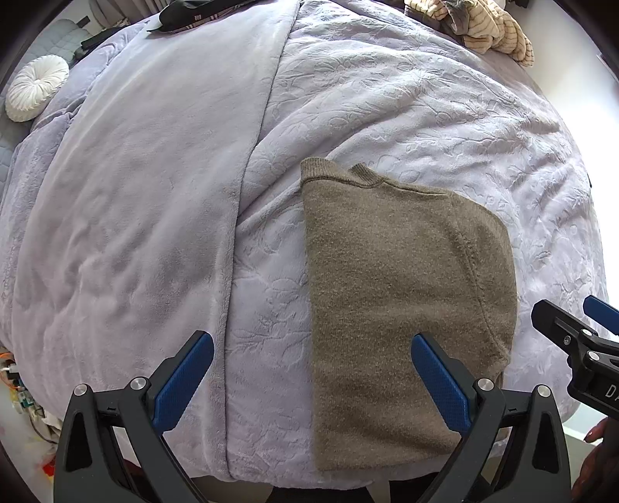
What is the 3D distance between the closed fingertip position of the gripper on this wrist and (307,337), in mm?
94

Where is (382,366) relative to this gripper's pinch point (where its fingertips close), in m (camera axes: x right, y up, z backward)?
(0.060, -0.050, -0.048)

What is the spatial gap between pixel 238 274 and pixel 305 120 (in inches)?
8.13

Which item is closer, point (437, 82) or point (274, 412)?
point (274, 412)

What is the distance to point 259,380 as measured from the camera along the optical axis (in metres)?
0.210

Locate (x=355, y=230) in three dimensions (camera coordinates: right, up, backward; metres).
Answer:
(0.039, 0.029, -0.204)

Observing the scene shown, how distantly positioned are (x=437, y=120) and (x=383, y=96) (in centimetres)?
8.4

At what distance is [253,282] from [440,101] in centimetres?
36.8

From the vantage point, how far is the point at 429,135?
258 mm

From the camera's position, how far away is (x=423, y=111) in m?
0.261

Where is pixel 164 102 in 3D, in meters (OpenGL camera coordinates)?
(-0.246, 0.273, -0.279)

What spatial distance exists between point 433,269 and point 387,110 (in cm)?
22.3

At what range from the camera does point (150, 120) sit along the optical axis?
27.3cm

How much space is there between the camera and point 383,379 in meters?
0.176

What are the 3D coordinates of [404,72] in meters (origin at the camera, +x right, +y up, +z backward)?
(0.153, 0.309, -0.271)

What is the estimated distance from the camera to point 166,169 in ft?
0.864

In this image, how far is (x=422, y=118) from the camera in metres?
0.261

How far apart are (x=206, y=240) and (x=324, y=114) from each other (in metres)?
0.211

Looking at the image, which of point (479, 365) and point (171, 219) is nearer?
point (479, 365)

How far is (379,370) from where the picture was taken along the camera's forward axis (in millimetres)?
178

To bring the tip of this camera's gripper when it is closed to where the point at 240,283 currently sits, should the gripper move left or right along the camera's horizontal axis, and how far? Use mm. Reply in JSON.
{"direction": "left", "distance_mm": 69}

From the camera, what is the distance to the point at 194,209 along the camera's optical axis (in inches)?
9.71

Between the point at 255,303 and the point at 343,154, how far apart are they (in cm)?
19.3

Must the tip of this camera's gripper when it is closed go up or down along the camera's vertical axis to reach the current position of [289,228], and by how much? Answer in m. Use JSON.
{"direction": "up", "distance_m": 0.071}
